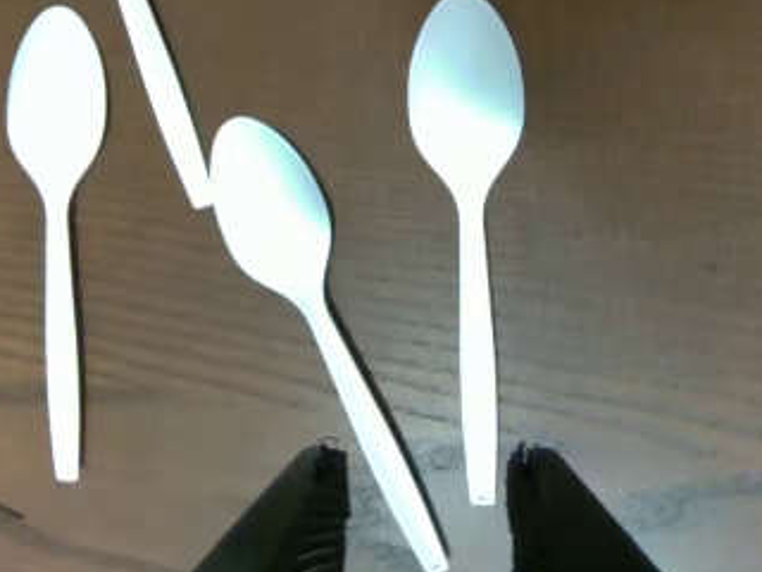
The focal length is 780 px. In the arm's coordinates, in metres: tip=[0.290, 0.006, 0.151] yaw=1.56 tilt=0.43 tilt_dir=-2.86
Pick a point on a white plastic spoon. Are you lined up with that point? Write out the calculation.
White plastic spoon: at (467, 77)
Going straight down, the gripper lands at: (477, 295)
Offset right in the image: about -0.004 m
Offset up in the image: about 0.071 m
Image right, in the arm's axes = (cos(yaw), sin(yaw)) = (cos(1.56), sin(1.56)) = (0.011, 1.000)
Image up, in the arm's axes = (-sin(yaw), cos(yaw)) = (-1.000, 0.011)
Move = offset right * image right + offset up * image up = -0.004 * (0.011, 1.000) + 0.071 * (-1.000, 0.011) = (-0.071, -0.003) m
New position = tip + move = (0.290, 0.006) + (-0.071, -0.003) = (0.219, 0.003) m
Length of the move = sqrt((-0.071)^2 + (-0.003)^2) = 0.071 m
Lined up (within 0.02 m)? 0.071 >= 0.02, so no
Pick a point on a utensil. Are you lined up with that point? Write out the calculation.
Utensil: at (272, 203)
Going straight down, the gripper lands at: (477, 295)
Offset right in the image: about -0.069 m
Offset up in the image: about 0.029 m
Image right, in the arm's axes = (cos(yaw), sin(yaw)) = (cos(1.56), sin(1.56)) = (0.011, 1.000)
Image up, in the arm's axes = (-sin(yaw), cos(yaw)) = (-1.000, 0.011)
Move = offset right * image right + offset up * image up = -0.069 * (0.011, 1.000) + 0.029 * (-1.000, 0.011) = (-0.030, -0.069) m
New position = tip + move = (0.290, 0.006) + (-0.030, -0.069) = (0.260, -0.063) m
Length of the move = sqrt((-0.030)^2 + (-0.069)^2) = 0.075 m
Lined up (within 0.02 m)? 0.075 >= 0.02, so no
